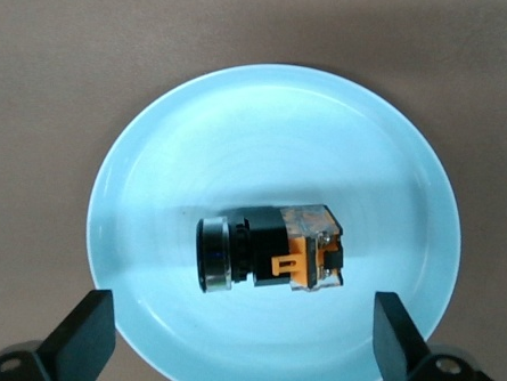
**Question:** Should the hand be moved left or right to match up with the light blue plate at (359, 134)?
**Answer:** Right.

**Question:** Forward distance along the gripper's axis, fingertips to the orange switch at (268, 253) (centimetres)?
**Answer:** It's 3.4 cm.

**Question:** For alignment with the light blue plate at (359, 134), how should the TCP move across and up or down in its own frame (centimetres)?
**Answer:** Shift 5.2 cm right and 6.5 cm up.

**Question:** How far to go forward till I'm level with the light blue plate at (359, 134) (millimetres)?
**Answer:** Something like 52 mm.

